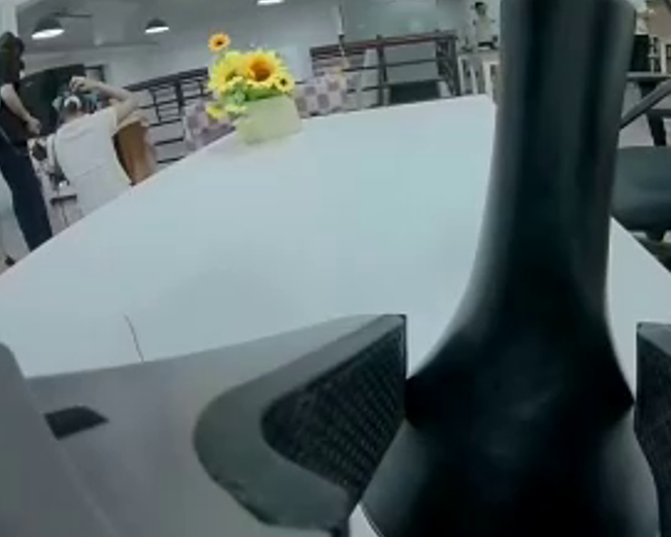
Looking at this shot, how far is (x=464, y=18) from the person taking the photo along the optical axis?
438.2 cm

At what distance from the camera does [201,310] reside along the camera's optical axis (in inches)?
11.60

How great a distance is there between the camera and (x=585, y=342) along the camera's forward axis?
0.285ft

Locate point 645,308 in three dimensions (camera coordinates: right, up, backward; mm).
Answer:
(149, -32, -152)

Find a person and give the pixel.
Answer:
(8, 127)

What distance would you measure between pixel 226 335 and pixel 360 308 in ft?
0.282

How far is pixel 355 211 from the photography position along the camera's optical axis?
0.378 meters

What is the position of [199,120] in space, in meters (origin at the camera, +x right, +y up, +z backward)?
(-0.859, 0.815, -2.288)

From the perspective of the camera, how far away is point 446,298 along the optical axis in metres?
0.225

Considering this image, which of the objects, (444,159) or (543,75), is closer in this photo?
(543,75)

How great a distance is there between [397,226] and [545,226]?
0.803 ft

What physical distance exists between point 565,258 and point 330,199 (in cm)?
35.2

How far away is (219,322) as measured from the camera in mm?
276

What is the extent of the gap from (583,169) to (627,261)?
15.5cm

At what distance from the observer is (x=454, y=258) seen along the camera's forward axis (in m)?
0.259

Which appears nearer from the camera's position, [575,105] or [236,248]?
[575,105]

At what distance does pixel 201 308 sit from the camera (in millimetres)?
299

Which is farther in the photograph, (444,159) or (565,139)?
(444,159)
